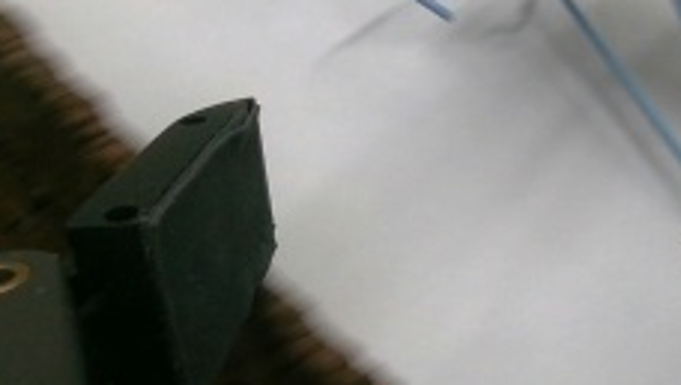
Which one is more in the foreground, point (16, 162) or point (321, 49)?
Point (16, 162).
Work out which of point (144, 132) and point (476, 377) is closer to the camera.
Point (476, 377).
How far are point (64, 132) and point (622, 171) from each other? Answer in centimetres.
23.0 cm.
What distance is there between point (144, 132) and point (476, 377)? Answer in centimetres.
15.4 cm.
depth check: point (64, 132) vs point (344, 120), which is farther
Point (344, 120).
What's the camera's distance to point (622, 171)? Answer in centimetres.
27.4 cm.
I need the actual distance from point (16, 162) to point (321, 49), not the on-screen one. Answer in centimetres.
12.6 cm.
